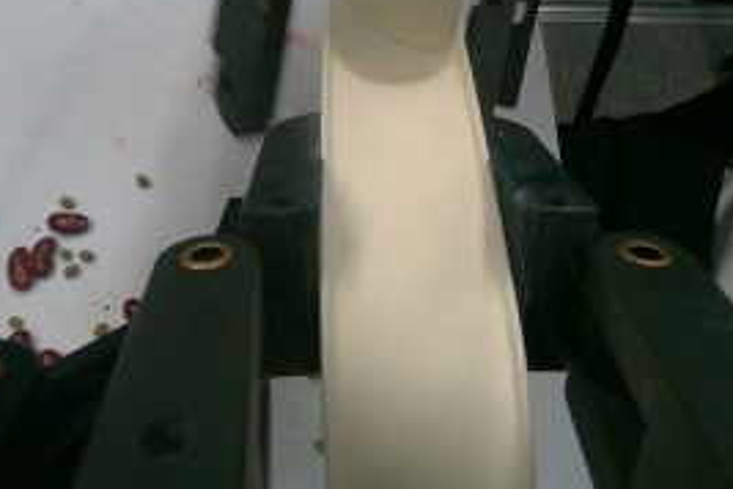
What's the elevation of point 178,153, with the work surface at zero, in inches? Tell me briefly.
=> It's 0.0 in up.
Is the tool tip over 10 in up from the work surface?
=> no
